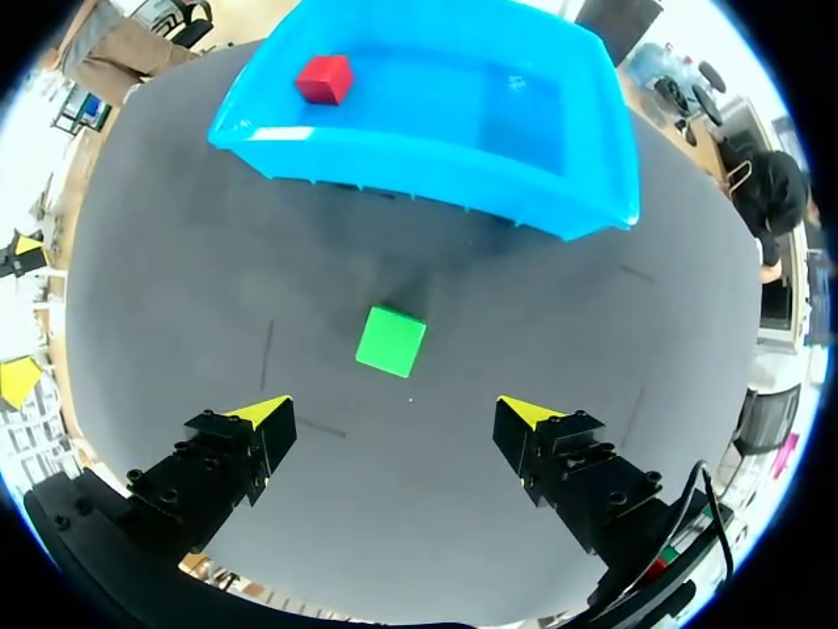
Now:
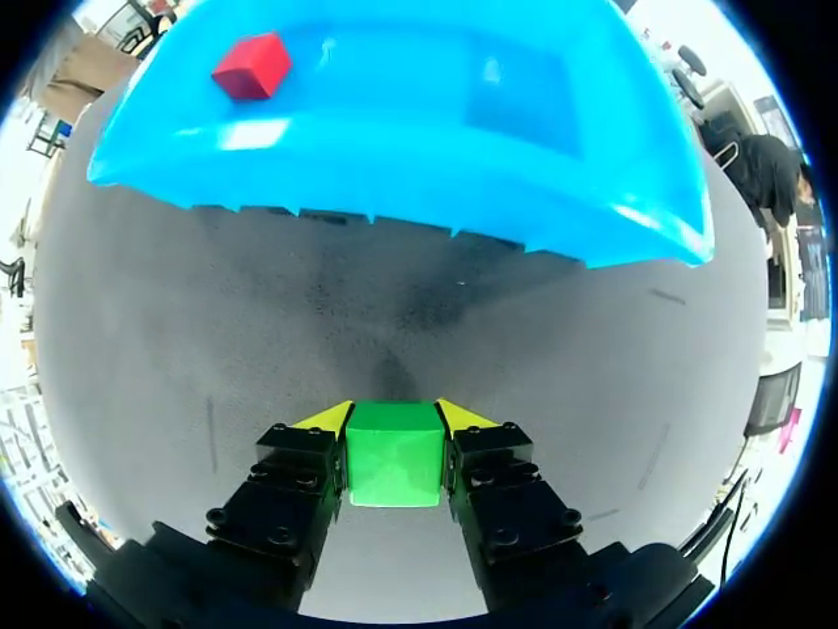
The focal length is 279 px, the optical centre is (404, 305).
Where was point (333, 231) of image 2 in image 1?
[385, 204]
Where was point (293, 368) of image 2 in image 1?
[347, 299]
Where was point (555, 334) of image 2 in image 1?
[539, 290]
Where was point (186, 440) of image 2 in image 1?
[236, 366]
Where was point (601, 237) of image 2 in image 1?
[562, 213]
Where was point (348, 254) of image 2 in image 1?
[395, 221]
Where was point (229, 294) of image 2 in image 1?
[301, 243]
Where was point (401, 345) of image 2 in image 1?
[427, 285]
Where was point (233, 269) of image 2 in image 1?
[306, 226]
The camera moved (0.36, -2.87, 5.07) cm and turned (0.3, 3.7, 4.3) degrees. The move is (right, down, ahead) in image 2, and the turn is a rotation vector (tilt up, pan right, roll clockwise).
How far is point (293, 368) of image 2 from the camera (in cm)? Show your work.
Same point in image 1: (347, 299)
Lens distortion: small
Without the rotation = (347, 299) rotated by (-0.3, -3.7, -4.3) degrees = (328, 305)
Disparity in y = 305 - 368 = -63 px
Pixels from centre = 305 - 305 = 0 px
Depth = (focal length * move down - pixels from centre * move ahead) / disparity = (279 * (-2.87) - 0 * 5.07) / (-63) = (-800.73 - 0) / (-63) = -800.73 / (-63) = 12.7 cm
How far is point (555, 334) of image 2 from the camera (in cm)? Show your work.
Same point in image 1: (539, 290)
Lens distortion: too large to triangulate
Depth ≈ 11.6 cm
